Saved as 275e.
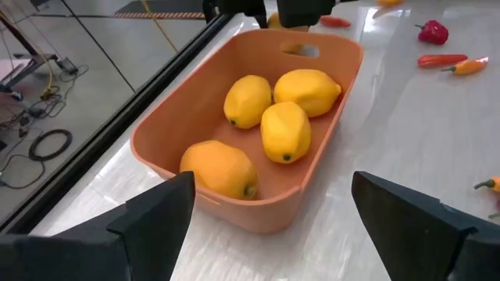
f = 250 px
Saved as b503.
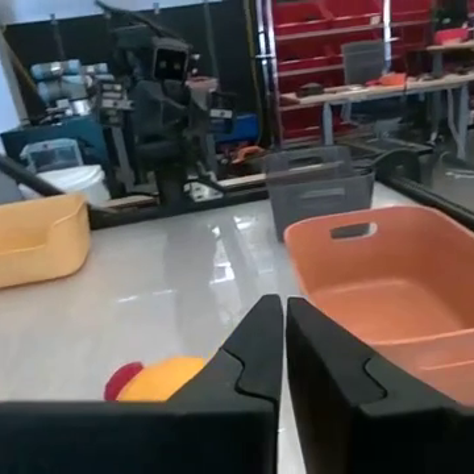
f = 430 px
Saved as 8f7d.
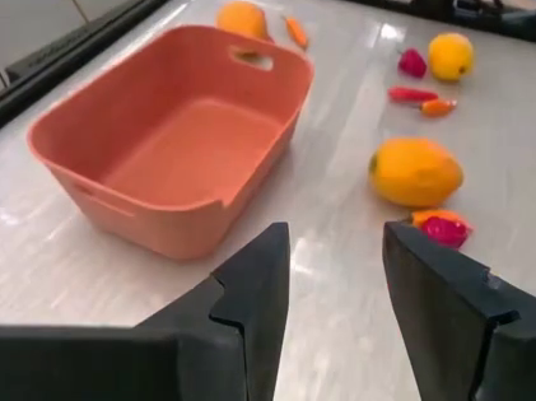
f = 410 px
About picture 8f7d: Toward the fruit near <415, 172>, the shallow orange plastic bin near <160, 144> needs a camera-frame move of 21.9 cm to the right, 2.6 cm down and 5.7 cm back.
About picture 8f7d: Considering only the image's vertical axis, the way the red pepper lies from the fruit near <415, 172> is up.
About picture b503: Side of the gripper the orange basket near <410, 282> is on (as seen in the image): right
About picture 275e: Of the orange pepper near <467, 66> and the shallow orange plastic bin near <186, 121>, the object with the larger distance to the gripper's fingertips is the orange pepper.
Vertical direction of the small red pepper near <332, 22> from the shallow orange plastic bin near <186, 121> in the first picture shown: up
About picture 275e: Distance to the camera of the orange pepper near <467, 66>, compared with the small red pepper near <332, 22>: closer.
